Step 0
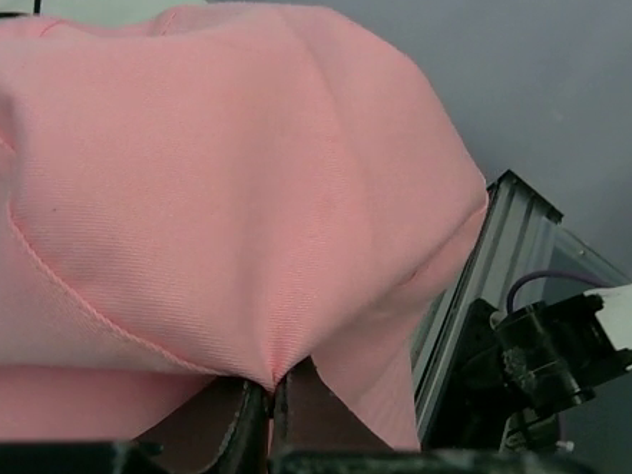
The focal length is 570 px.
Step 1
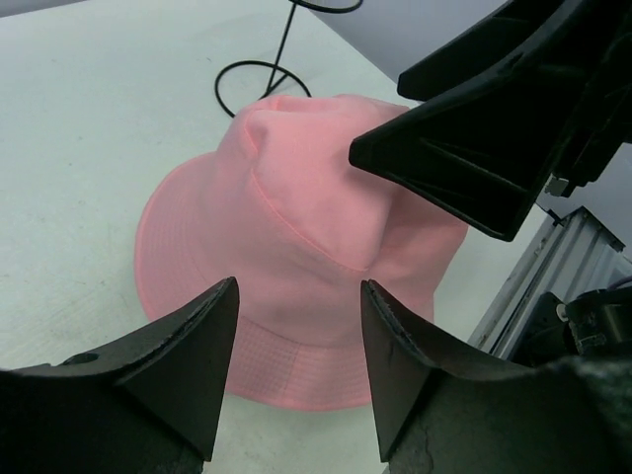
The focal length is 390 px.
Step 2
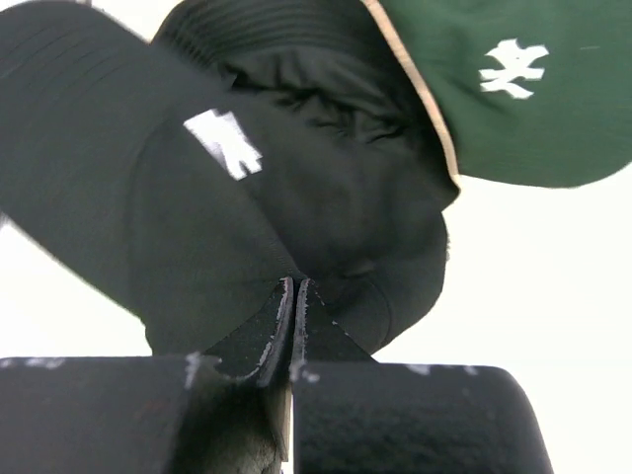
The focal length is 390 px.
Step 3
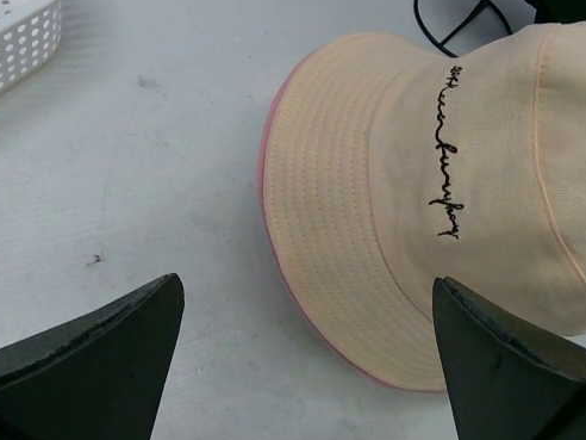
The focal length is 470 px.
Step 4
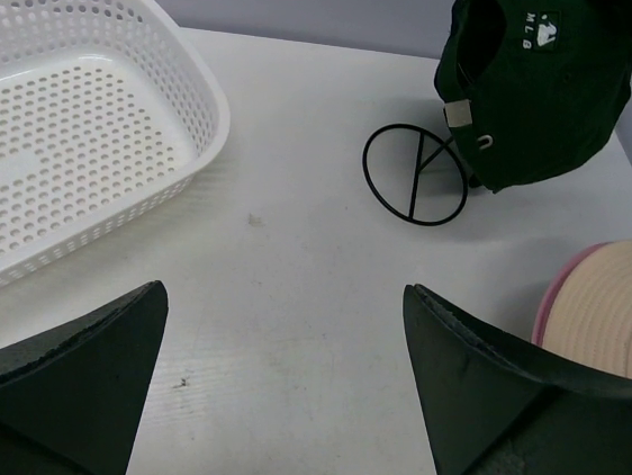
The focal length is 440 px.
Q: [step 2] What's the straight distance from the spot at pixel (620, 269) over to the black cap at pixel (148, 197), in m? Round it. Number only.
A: 0.43
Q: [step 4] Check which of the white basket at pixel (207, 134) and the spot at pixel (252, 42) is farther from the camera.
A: spot at pixel (252, 42)
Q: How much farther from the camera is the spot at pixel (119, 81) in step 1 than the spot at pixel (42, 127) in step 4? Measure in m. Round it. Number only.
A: 0.08
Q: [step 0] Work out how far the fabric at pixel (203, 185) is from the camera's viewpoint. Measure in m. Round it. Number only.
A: 0.11
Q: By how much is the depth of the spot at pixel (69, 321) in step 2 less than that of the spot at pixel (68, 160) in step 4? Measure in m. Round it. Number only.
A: 0.06
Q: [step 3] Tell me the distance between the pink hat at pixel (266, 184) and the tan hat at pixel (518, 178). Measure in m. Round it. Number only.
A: 0.14
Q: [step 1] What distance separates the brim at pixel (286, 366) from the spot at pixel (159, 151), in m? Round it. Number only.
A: 0.32
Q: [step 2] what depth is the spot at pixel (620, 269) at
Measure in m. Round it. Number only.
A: 0.38
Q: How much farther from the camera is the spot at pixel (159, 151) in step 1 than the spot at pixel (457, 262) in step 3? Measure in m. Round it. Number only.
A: 0.24
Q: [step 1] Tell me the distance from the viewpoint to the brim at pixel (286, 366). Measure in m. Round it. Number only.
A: 0.26
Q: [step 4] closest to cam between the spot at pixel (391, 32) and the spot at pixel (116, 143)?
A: spot at pixel (116, 143)
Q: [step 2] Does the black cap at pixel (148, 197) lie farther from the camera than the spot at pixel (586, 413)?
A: no
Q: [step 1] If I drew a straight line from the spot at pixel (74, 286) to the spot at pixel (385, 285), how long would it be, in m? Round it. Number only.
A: 0.30
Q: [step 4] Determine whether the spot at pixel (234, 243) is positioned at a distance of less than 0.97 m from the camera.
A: yes
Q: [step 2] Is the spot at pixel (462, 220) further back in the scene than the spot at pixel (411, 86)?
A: yes
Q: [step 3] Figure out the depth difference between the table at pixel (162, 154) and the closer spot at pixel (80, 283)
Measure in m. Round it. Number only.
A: 0.06
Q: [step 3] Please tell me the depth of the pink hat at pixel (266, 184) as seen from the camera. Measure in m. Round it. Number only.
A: 0.27
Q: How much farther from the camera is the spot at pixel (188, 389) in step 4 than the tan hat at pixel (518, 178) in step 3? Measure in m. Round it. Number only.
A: 0.17
